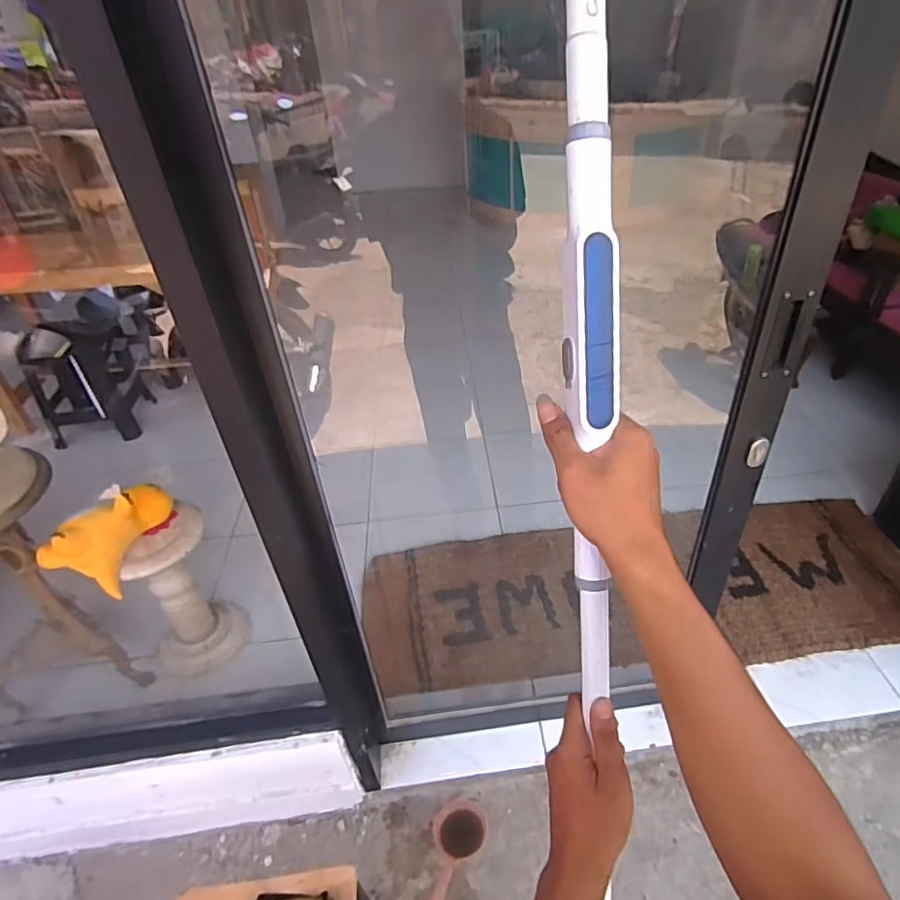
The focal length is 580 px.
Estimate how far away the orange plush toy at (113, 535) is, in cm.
138.9
